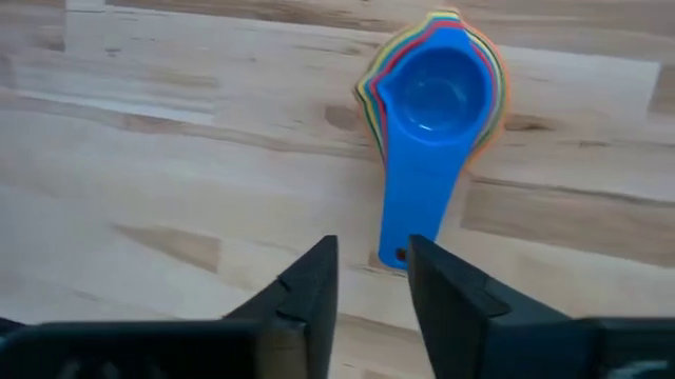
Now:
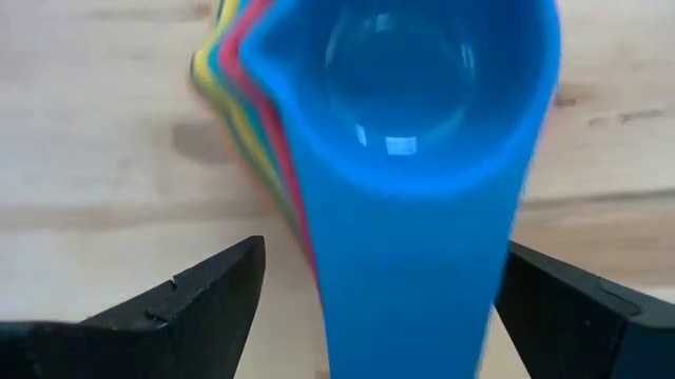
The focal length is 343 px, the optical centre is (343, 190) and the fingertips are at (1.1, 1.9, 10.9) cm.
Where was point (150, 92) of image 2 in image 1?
[318, 87]
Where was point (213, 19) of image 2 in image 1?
[367, 67]
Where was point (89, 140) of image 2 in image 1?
[282, 106]
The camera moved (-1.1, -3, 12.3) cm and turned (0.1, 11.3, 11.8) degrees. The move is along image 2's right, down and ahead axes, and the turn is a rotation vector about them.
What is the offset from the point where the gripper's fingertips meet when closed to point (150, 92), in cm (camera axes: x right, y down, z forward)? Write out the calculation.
Match in image 1: (318, 87)
Lens distortion: small
Without the rotation = (318, 87) rotated by (-0.1, -11.3, -11.8) degrees = (227, 98)
Parallax in x = 227 − 150 = 77 px
Pixels from centre = 227 − 343 = -116 px
Depth = (focal length × move right − pixels from centre × move ahead) / parallax = (343 × (-1.1) − (-116) × 12.3) / 77 = (-377.3 − (-1426.8)) / 77 = 1049.5 / 77 = 13.6 cm
Right of the camera ≈ -7.8 cm
Down from the camera ≈ -4.0 cm
From the fingertips = (right, down, depth) − fingertips = (-7.8, -4.0, 13.6) − (1.1, 1.9, 10.9) = (-8.9, -5.9, 2.7) cm
Would the fingertips close on that exact spot? no
